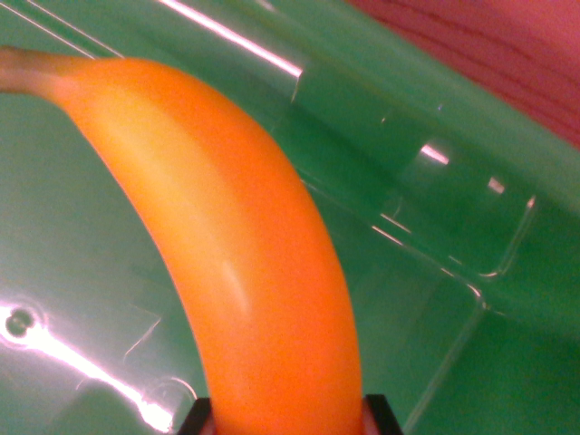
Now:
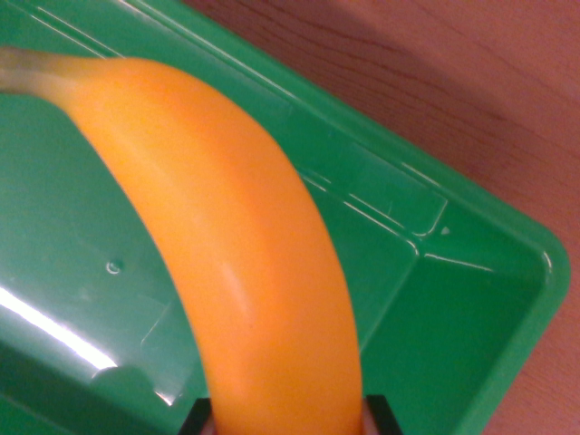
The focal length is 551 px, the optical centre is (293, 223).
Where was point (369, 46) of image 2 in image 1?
out of view
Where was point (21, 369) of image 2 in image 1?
out of view
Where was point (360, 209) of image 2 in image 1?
[398, 238]
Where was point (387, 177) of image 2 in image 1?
[439, 189]
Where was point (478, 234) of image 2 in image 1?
out of view
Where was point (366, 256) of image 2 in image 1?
[407, 308]
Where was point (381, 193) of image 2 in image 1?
[429, 213]
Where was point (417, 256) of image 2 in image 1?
[483, 308]
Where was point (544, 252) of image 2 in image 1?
out of view
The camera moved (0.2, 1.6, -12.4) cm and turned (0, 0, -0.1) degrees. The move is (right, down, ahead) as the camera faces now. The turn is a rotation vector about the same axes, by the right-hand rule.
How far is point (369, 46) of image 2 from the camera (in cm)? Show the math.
In image 1: out of view, so can't triangulate
Estimated depth ≈ 36.5 cm
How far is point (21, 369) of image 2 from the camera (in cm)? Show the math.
In image 1: out of view, so can't triangulate
Estimated depth ≈ 37.5 cm
